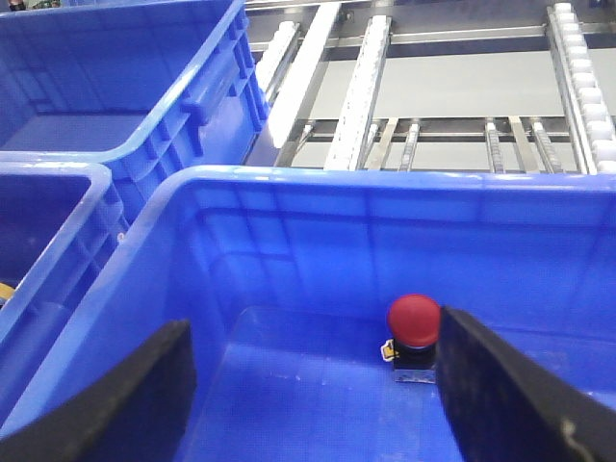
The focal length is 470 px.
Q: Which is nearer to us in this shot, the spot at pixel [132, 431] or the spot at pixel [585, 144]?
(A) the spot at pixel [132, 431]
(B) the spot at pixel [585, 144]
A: A
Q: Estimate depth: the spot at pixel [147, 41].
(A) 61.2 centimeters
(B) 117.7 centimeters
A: A
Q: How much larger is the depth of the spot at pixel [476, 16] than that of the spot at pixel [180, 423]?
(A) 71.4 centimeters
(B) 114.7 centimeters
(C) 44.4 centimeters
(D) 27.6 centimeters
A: A
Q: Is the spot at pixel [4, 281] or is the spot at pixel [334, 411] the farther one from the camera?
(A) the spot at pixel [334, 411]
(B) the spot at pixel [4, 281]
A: B
